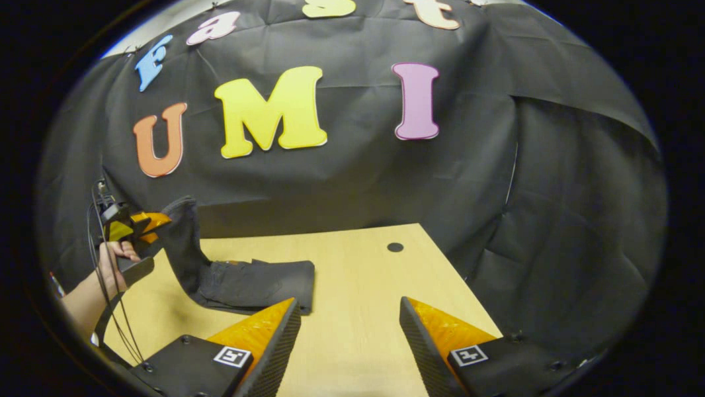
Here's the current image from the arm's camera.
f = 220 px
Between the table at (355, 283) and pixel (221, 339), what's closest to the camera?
pixel (221, 339)

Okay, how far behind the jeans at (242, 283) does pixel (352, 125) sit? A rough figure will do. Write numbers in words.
one hundred sixty-five millimetres

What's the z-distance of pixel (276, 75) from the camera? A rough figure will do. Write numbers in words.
five hundred twenty-eight millimetres

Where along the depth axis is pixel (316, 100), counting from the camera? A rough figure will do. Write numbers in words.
five hundred seventy-six millimetres

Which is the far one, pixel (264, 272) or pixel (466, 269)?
pixel (466, 269)

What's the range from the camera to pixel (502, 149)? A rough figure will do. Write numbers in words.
six hundred twelve millimetres

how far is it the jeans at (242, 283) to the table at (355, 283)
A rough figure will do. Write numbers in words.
three hundred one millimetres

